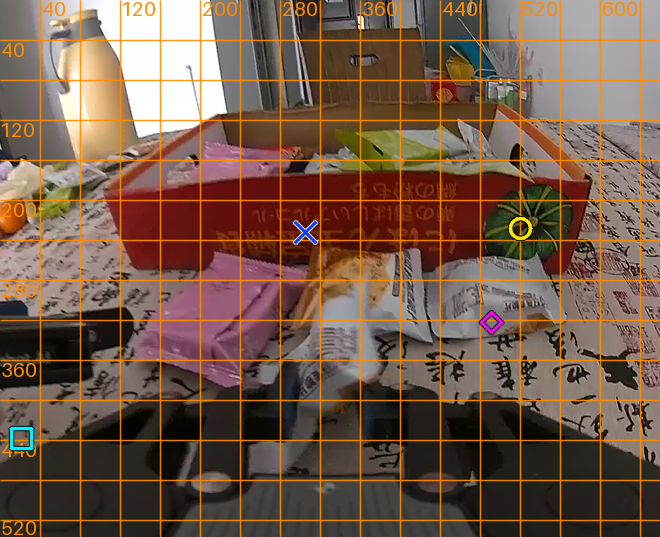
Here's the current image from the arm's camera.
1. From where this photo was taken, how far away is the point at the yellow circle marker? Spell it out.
Twenty-one centimetres
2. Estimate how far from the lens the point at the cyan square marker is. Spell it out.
Fifteen centimetres
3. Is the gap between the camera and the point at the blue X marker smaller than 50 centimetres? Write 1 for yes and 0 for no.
1
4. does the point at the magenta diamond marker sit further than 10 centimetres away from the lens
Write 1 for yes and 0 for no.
1
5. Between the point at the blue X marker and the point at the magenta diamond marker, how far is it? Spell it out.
Twelve centimetres
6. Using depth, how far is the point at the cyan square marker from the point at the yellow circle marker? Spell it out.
Thirty-two centimetres
